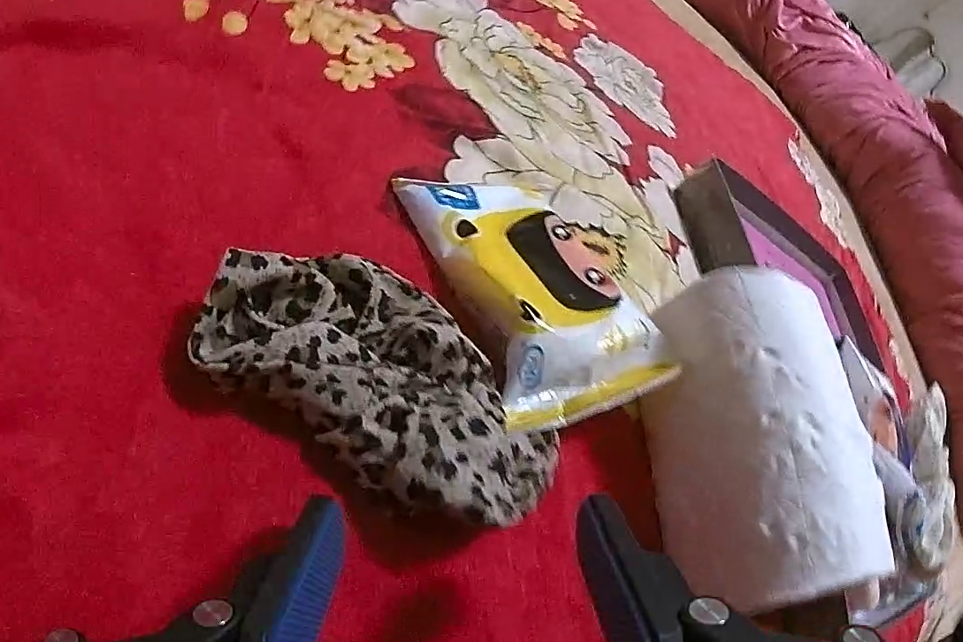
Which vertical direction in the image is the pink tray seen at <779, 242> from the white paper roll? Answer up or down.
Up.
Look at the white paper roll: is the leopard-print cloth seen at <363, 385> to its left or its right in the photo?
Left.
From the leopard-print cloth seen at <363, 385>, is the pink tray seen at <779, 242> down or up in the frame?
Up.
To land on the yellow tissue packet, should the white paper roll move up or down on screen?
Up.
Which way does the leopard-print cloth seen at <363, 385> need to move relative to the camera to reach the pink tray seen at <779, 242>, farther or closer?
Farther.
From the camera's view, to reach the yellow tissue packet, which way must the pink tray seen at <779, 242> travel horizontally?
Left.
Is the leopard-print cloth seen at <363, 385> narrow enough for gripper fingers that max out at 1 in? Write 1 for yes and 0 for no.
0
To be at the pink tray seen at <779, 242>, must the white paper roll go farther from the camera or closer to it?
Farther.
